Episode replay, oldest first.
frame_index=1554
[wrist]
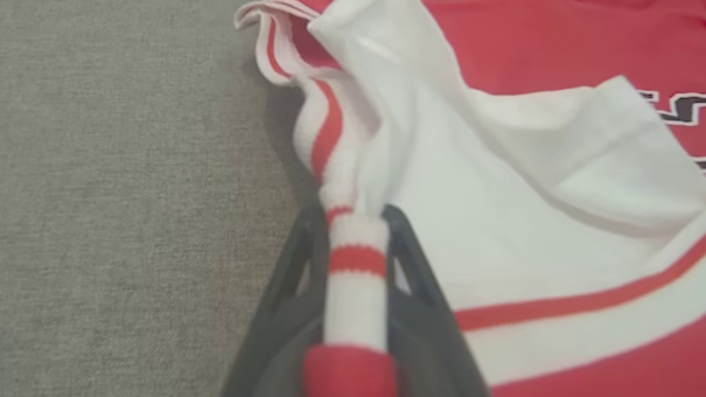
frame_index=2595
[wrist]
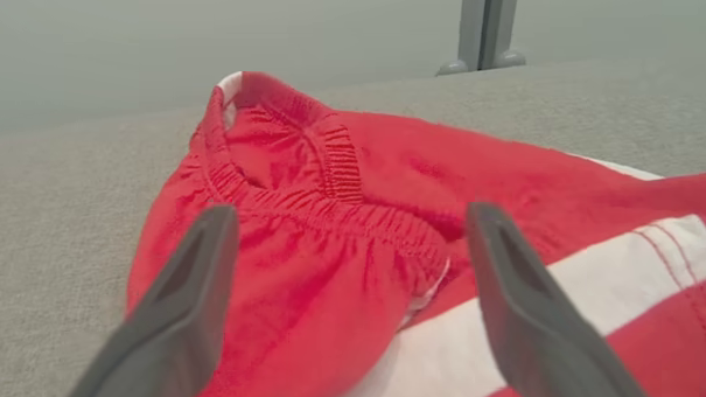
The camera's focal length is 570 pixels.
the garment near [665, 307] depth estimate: 16.2 cm.
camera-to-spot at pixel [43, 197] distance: 28.9 cm.
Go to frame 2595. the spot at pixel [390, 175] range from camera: 26.3 cm.
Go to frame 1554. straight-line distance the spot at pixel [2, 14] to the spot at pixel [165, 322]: 17.3 cm.
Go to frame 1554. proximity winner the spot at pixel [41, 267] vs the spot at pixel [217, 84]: The spot at pixel [41, 267].
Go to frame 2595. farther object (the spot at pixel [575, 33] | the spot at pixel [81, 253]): The spot at pixel [575, 33].
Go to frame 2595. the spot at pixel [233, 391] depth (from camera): 14.3 cm.
